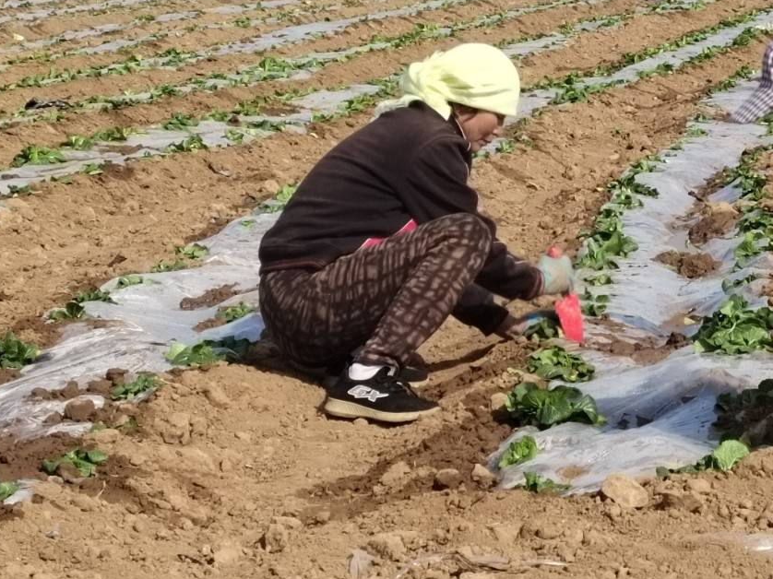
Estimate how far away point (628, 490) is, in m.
4.383
